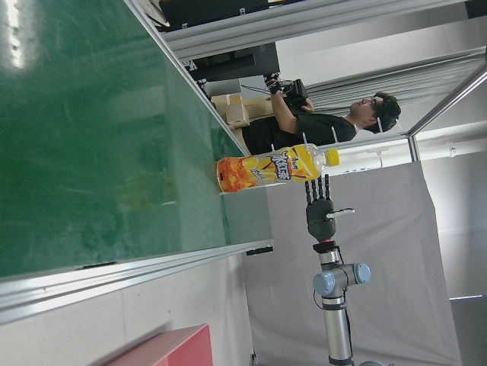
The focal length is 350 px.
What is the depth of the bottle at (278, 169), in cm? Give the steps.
True span ~ 5.9 cm
Endpoints: (275, 151), (280, 181)
Span in the image = sqrt((280 - 275)**2 + (181 - 151)**2) = 30 px
Depth = focal length * true span / span in the image = 350 * 5.9 / 30 = 68.8 cm
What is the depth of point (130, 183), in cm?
28.8
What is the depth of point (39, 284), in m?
0.178
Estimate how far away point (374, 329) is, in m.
1.598
